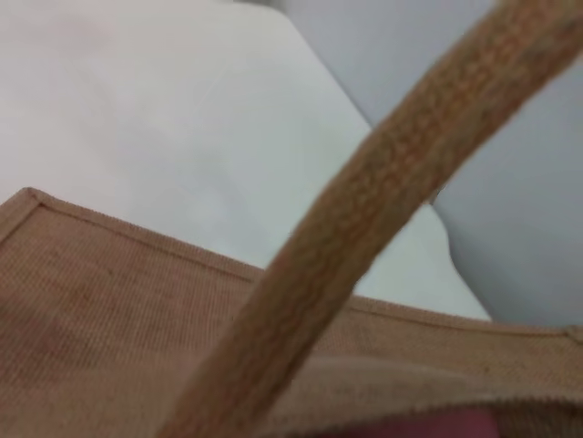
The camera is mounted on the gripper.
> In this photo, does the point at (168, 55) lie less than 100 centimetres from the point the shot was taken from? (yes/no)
Yes
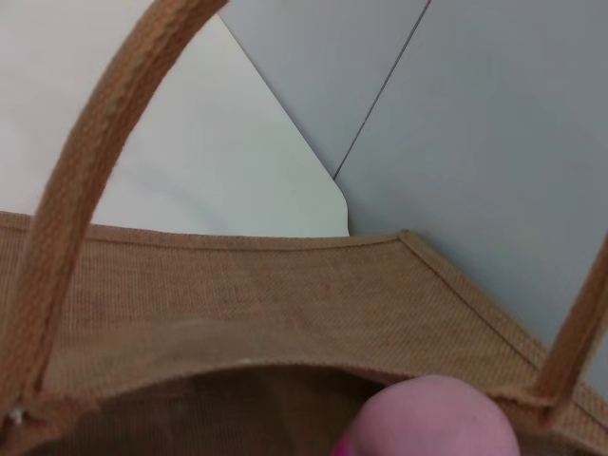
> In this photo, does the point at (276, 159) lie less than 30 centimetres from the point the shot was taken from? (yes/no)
No
